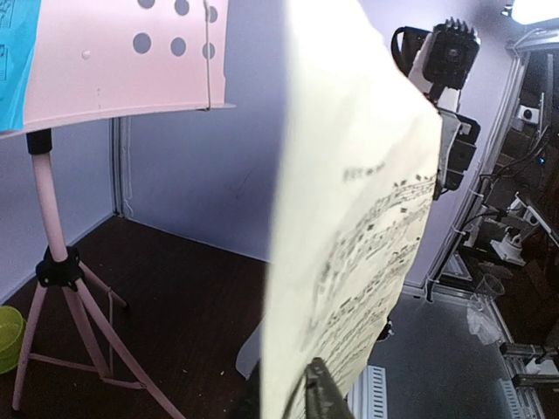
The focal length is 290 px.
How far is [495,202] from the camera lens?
2.096 feet

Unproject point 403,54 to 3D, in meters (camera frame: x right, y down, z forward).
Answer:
(0.123, -0.172, 0.260)

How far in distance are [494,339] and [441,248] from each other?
31.4 cm

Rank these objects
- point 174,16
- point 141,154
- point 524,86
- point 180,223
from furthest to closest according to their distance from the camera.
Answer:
point 180,223 → point 141,154 → point 524,86 → point 174,16

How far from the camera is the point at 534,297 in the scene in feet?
2.990

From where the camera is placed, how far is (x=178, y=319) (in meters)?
0.559

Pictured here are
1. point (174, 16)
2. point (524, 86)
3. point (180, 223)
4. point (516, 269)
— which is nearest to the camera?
point (174, 16)

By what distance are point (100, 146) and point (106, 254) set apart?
32.1 cm

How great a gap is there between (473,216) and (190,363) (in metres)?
0.749

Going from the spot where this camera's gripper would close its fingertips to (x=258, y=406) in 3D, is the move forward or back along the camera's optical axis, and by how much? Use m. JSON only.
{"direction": "back", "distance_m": 0.029}

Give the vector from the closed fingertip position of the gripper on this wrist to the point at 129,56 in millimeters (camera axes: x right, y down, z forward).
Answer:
(-134, -190, 105)

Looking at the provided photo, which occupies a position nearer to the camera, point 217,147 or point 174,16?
point 174,16

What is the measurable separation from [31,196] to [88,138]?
24.2cm

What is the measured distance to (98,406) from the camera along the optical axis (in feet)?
1.134

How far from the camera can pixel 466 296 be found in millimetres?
807

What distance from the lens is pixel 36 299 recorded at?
245 millimetres

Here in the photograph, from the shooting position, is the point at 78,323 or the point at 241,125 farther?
the point at 241,125

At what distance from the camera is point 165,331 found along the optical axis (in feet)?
1.724

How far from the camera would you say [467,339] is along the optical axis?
2.089 ft

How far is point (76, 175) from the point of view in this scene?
654 mm

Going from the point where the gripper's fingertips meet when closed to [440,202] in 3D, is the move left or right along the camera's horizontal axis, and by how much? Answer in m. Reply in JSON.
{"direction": "right", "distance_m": 0.399}

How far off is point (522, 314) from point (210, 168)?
1.155 m

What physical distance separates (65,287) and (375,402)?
0.535 meters

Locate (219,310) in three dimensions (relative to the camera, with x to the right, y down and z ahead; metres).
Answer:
(-0.147, 0.200, 0.609)

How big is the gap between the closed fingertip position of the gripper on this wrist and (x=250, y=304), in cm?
57.8

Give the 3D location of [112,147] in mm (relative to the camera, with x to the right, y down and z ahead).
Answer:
(-536, -219, 777)
